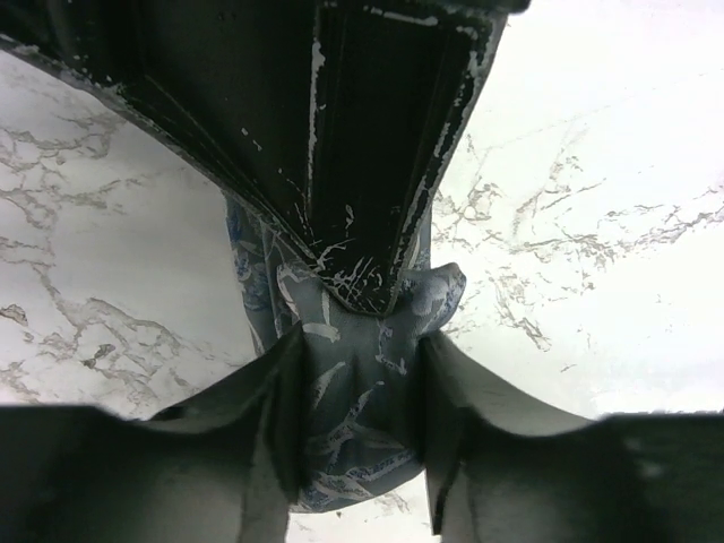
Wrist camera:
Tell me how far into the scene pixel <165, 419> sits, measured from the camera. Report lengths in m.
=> Close to 0.070 m.
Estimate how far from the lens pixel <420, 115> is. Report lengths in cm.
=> Around 7.5 cm.
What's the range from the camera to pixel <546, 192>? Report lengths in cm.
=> That's 15.9 cm.
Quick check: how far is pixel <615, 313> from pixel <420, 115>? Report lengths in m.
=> Around 0.143 m, point to point.
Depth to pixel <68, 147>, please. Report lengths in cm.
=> Its depth is about 13.7 cm.
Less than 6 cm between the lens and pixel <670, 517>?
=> Yes.
